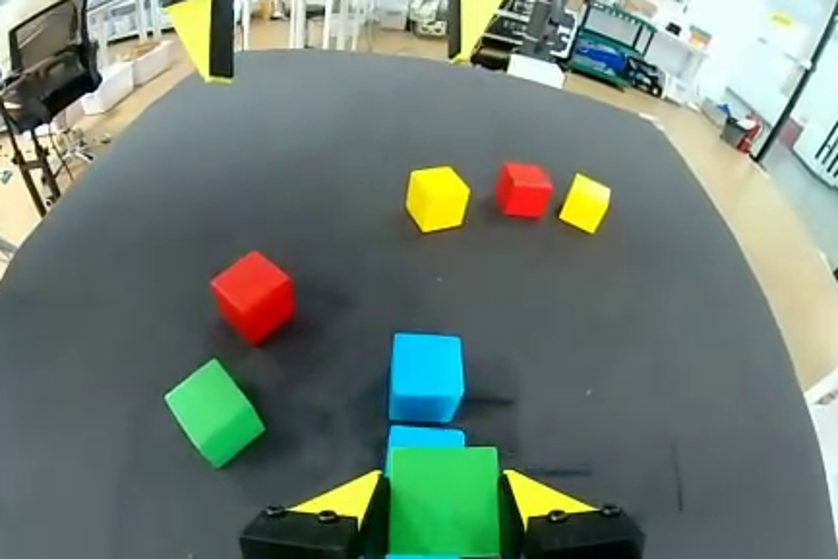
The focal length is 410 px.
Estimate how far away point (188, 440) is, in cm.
15.7
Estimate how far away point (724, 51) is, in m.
2.908
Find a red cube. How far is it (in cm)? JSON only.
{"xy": [523, 190], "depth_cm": 27.8}
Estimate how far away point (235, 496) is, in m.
0.149
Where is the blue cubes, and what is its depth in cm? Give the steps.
Pixel: (428, 374)
Edge pixels: (391, 379), (463, 379)
Apparent size = 463 − 391 = 72 px
Real size ≈ 3.0 cm
Distance from the camera = focal length × real size / apparent size = 410 × 3.0 / 72 = 17.1 cm
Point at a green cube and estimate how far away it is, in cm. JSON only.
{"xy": [442, 498], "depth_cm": 9.9}
